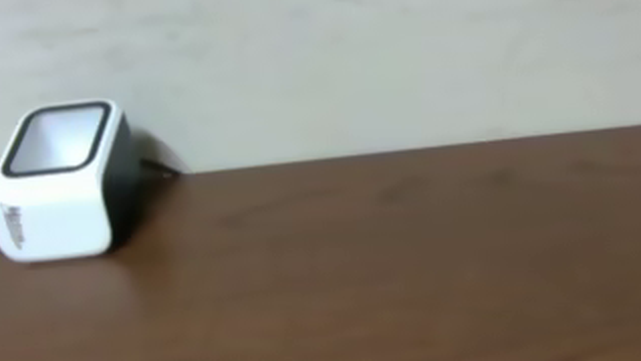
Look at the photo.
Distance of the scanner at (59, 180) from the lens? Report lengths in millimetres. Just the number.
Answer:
499
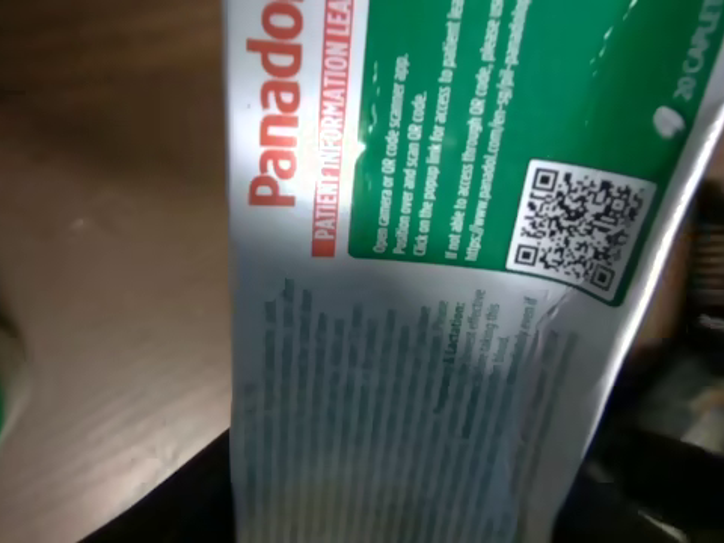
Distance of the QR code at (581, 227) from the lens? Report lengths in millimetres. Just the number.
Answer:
54
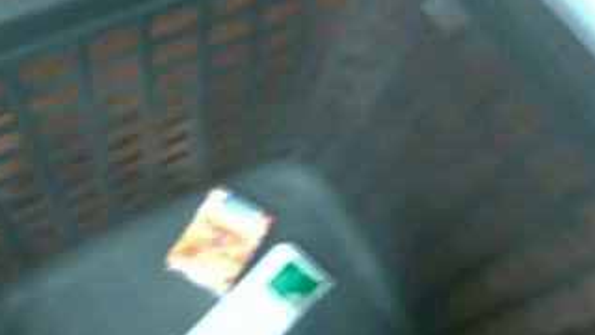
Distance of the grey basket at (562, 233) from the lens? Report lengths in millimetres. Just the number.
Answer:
346
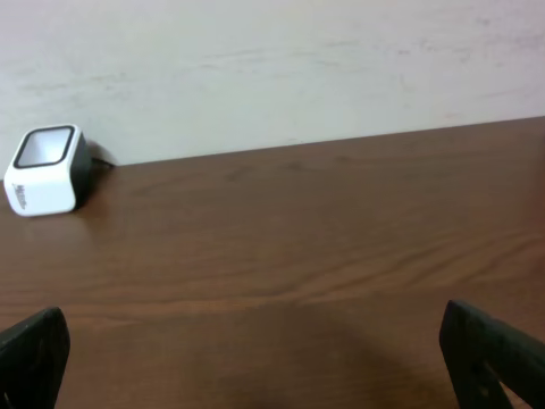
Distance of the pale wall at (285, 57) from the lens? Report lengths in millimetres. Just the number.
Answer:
535
